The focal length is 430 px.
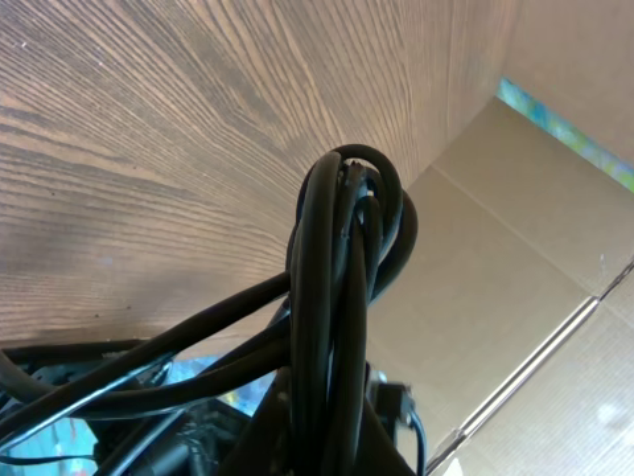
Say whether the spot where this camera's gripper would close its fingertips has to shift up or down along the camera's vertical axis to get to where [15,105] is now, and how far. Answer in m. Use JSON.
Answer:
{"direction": "up", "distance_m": 0.109}

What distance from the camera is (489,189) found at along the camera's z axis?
3.062 feet

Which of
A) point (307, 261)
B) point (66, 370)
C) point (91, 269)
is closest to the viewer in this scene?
point (307, 261)

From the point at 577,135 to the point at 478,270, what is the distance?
345mm

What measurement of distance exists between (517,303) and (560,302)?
0.273 ft

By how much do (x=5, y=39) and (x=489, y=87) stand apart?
872mm

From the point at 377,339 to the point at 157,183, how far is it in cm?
69.1

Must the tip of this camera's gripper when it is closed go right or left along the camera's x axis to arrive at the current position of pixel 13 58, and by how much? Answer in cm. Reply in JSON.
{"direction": "left", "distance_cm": 16.0}

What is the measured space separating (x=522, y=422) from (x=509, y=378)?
0.09 meters

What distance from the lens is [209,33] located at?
0.30 m

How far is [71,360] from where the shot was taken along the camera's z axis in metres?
0.42

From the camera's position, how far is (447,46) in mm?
599

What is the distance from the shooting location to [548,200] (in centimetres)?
89.6

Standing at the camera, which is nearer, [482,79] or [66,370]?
[66,370]

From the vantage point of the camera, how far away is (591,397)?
82.2 cm

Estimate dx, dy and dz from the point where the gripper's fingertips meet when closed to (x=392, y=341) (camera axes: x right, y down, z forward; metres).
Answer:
(0.165, 0.193, 0.840)

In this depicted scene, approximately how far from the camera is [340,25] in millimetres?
400

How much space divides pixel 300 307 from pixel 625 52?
2.492 ft

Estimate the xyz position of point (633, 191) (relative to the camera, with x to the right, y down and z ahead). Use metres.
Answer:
(0.645, -0.096, 0.855)

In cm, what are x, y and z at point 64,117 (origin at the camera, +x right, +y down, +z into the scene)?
(-15.8, -7.5, 26.9)

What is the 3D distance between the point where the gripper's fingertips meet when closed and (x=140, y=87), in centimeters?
26.9

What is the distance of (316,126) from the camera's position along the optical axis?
496 millimetres

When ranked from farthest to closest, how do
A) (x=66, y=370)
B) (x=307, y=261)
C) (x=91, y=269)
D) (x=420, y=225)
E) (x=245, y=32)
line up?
(x=420, y=225) > (x=66, y=370) > (x=91, y=269) > (x=245, y=32) > (x=307, y=261)

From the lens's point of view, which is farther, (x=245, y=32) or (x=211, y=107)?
(x=211, y=107)

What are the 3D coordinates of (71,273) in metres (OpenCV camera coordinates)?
(-0.211, 0.030, 0.371)

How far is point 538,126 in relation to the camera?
92.7 cm

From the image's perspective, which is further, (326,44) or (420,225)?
(420,225)
